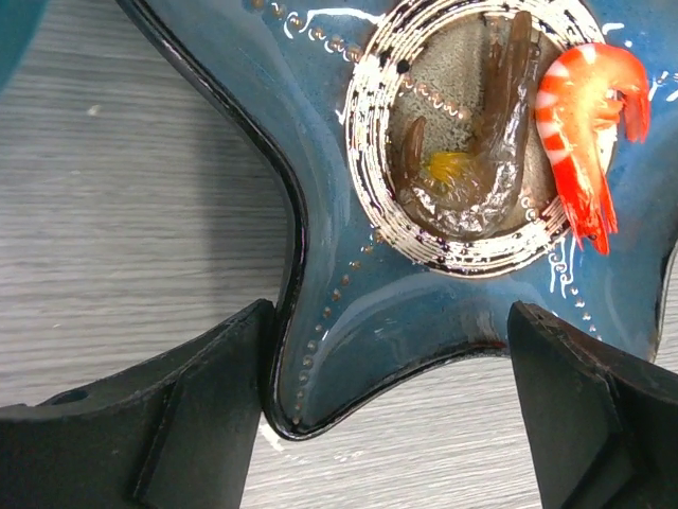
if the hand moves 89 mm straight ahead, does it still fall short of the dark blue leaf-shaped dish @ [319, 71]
No.

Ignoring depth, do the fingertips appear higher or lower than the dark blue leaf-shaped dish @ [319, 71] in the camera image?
Lower.

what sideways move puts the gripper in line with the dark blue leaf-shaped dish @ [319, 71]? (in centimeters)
Left 2.3 cm.

